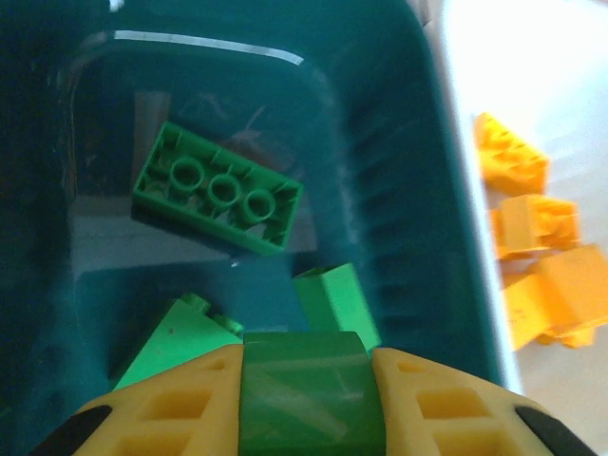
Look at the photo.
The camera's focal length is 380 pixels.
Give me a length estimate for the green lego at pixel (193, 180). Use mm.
63

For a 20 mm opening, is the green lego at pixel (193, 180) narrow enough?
No

